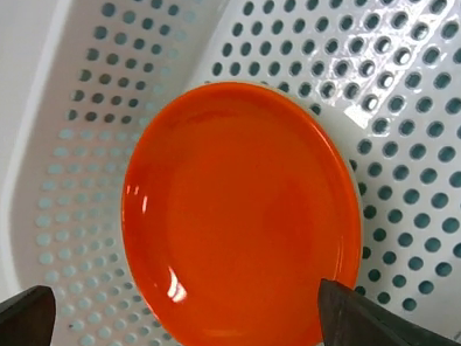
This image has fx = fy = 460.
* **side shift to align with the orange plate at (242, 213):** Right by 27 millimetres.
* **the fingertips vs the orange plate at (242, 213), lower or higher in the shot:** Lower.
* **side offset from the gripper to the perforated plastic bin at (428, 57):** Right by 108 millimetres.
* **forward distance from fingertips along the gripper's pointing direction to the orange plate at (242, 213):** 88 millimetres.
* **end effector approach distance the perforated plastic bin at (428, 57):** 110 millimetres.
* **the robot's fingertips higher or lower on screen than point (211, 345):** Higher.
